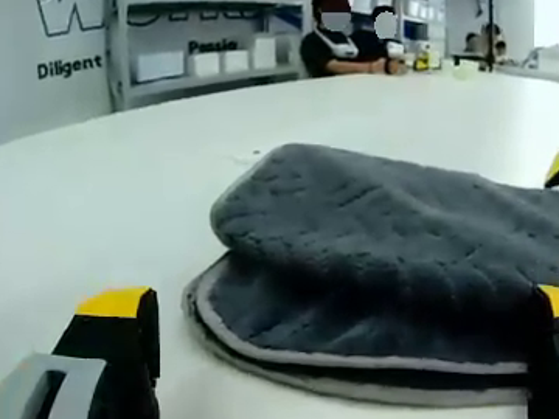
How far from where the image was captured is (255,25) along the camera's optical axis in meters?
2.68

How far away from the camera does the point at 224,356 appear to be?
0.16 meters

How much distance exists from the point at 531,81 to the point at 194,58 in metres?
2.17

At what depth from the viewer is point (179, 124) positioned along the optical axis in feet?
2.09

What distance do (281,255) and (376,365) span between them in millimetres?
71

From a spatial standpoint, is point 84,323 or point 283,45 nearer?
point 84,323

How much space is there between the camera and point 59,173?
429 mm

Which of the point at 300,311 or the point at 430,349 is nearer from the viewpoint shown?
the point at 430,349

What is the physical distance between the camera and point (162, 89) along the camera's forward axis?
1961mm

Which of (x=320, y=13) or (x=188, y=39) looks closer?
(x=320, y=13)

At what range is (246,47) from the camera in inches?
97.90

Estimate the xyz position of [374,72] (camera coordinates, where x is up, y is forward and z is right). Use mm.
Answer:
(629, 1374, 431)

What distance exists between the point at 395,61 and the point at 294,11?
1.95m

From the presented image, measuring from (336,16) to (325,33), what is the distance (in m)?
0.15

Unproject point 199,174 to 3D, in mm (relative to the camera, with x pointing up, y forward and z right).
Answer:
(40, 394, -98)

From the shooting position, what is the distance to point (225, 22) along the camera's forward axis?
98.42 inches

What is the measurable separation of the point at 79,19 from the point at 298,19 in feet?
6.73

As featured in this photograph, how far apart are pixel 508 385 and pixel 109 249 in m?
0.29

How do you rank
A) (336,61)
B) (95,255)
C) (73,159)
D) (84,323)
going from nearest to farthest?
(84,323)
(95,255)
(73,159)
(336,61)

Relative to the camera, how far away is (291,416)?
12.9 cm

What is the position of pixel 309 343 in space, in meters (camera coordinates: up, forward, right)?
(-0.061, 0.140, 0.011)

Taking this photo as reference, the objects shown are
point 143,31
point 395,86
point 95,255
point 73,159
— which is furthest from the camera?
point 143,31

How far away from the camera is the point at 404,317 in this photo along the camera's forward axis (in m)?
0.14
